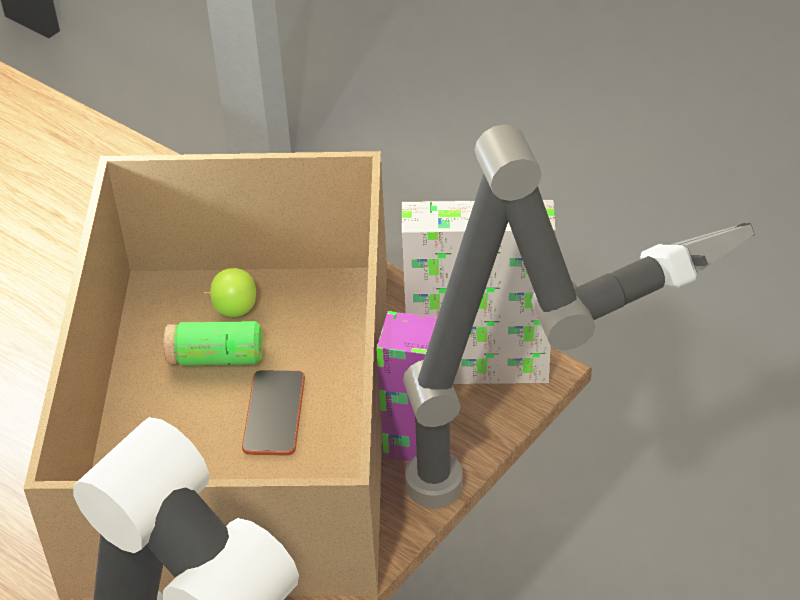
Less than 1m between the lens and the phone at pixel [273, 412]? Answer in JSON.
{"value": false}
What depth would a depth sensor at the camera report for the jar at pixel [213, 343]? (Unit: meters) Answer in JSON.
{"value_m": 2.20}
Estimate the distance that separates the jar at pixel [213, 343] and the phone at pixel [273, 412]. (Unit: meters) Answer in JSON.
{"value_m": 0.13}
I'd like to know the distance between the spot at [295, 254] and the spot at [41, 393]. (Unit: meters) Answer in JSON.
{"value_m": 0.43}
What's the spatial distance between the spot at [187, 347] and the spot at [409, 357]? (Unit: meters) Answer in JSON.
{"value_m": 0.39}
how far away is the spot at [409, 357] from the camera in this shot
(Unit: meters) Answer in JSON.
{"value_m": 1.97}
If I drew a straight line from the spot at [134, 405] to the spot at [211, 390], how long would it be? (Unit: meters) Answer in JSON.
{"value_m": 0.11}
depth of the spot at [41, 393]
(Unit: meters) Answer in JSON.
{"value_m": 2.22}
